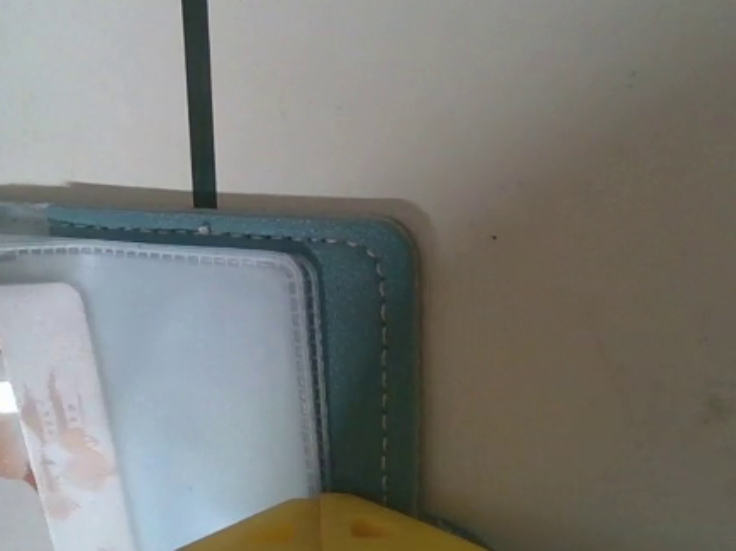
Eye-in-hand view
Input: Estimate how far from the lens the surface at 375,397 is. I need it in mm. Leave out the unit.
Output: 86
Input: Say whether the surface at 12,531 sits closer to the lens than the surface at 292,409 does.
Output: Nope
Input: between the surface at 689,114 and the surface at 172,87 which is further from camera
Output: surface at 172,87
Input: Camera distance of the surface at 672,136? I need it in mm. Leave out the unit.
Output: 67
